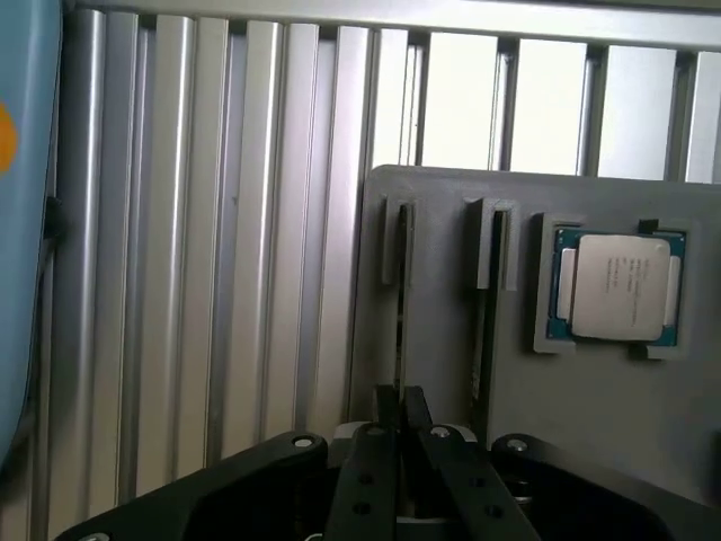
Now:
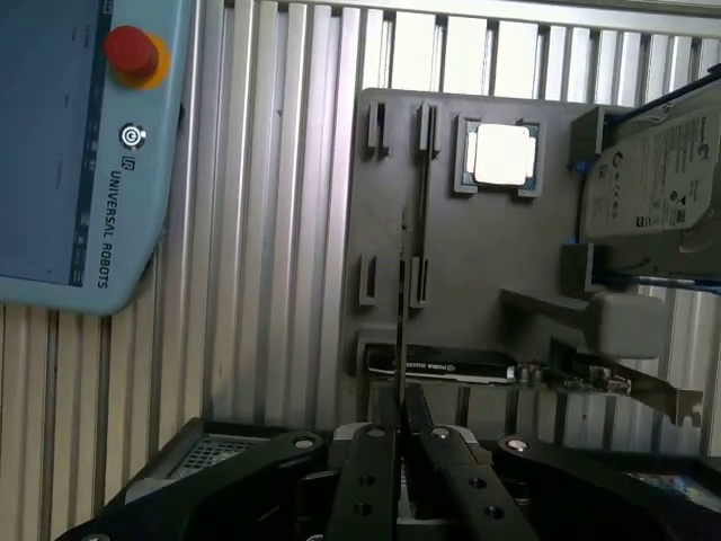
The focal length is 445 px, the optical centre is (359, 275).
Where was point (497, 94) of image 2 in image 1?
[603, 170]
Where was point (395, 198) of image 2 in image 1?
[429, 354]
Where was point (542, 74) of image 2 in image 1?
[680, 135]
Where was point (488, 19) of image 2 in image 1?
[589, 43]
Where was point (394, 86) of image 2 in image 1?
[427, 157]
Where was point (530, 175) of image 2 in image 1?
[668, 323]
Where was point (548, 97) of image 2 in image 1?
[691, 174]
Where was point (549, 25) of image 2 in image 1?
[695, 50]
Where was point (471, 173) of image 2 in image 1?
[565, 319]
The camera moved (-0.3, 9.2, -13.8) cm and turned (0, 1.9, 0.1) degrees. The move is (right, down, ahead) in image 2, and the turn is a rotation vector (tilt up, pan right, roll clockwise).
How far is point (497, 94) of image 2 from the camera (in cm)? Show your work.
Match in image 1: (603, 170)
Lens distortion: small
Without the rotation = (603, 170) rotated by (0, -1.9, -0.1) degrees = (584, 171)
Parallax in x = 584 − 497 = 87 px
Pixels from centre = 584 − 359 = 225 px
Depth = (focal length × move right − pixels from centre × move ahead) ÷ parallax = (445 × (-0.3) − 225 × (-13.8)) ÷ 87 = (-133.5 − (-3105)) ÷ 87 = 2971.5 ÷ 87 = 34.2 cm
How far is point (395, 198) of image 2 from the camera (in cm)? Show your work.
Match in image 1: (429, 354)
Lens distortion: small
Without the rotation = (429, 354) rotated by (0, -1.9, -0.1) degrees = (414, 354)
Parallax in y = 354 − 198 = 156 px
Pixels from centre = 354 − 275 = 79 px
Depth = (focal length × move down − pixels from centre × move ahead) ÷ parallax = (445 × 9.2 − 79 × (-13.8)) ÷ 156 = (4094 − (-1090.2)) ÷ 156 = 5184.2 ÷ 156 = 33.2 cm
